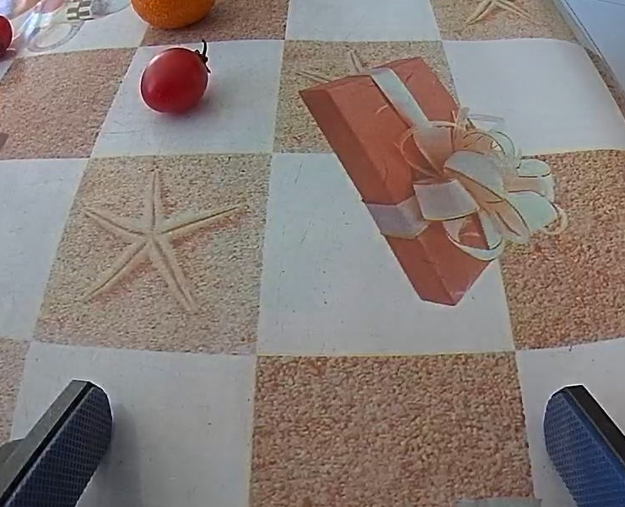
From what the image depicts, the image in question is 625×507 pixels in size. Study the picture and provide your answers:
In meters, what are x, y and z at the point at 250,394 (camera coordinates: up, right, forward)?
(-0.033, -0.014, 0.118)

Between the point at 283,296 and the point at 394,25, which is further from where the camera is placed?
the point at 394,25

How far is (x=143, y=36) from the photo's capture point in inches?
8.01

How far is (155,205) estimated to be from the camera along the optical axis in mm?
149

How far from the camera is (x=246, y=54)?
19.2 cm

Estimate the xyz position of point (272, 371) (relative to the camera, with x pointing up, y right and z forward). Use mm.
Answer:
(-28, -9, 121)

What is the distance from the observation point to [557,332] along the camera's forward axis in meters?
0.12

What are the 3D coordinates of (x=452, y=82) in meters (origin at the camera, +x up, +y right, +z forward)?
(0.062, 0.051, 0.177)

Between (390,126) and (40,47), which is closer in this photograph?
(390,126)

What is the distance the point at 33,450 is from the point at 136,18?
198 millimetres

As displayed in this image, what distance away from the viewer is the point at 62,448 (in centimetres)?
8.7

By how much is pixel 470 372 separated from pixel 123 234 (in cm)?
10.1

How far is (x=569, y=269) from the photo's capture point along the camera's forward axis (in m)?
0.13

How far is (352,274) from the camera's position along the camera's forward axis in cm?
13.5

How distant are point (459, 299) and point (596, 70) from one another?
0.13 metres

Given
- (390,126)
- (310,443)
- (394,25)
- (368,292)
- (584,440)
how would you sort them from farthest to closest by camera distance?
(394,25) → (390,126) → (368,292) → (310,443) → (584,440)

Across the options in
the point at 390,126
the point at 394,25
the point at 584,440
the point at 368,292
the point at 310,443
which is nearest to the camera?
the point at 584,440

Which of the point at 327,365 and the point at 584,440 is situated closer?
the point at 584,440

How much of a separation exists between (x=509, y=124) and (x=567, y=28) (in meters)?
0.08

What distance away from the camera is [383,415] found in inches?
4.48

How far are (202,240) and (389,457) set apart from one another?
76mm

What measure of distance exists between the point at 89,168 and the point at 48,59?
0.08 meters

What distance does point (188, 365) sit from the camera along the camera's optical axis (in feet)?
0.40
